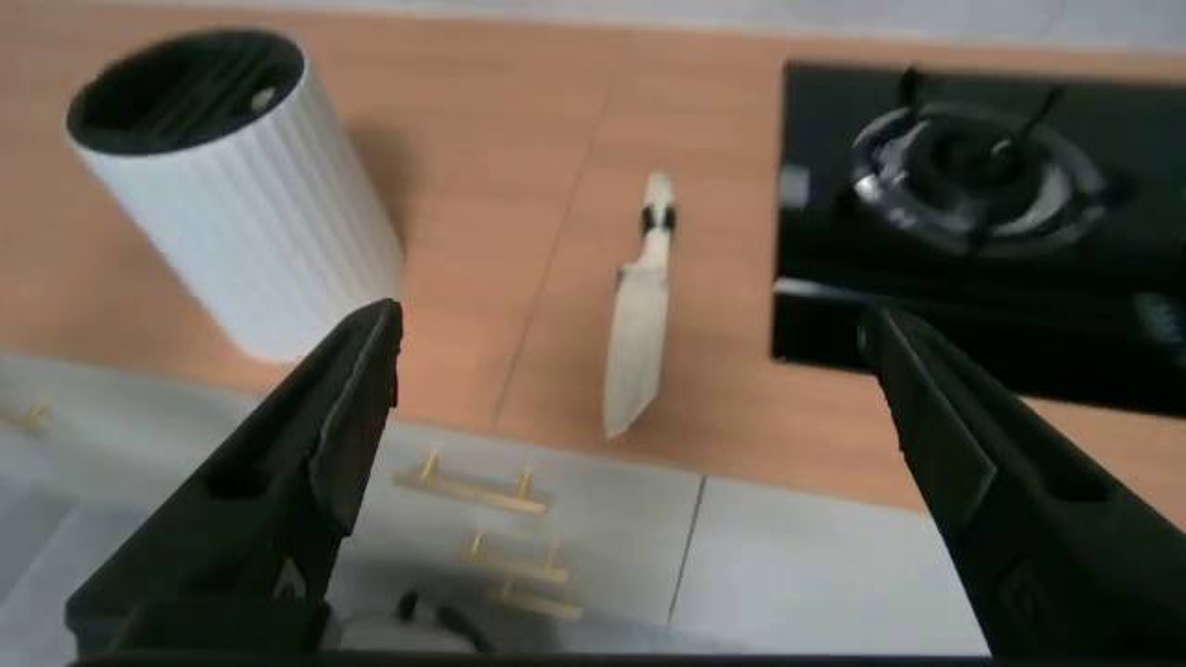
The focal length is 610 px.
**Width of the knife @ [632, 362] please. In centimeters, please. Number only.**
4.1

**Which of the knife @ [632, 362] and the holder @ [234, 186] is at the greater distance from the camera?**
knife

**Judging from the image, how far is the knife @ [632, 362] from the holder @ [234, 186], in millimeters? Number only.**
282

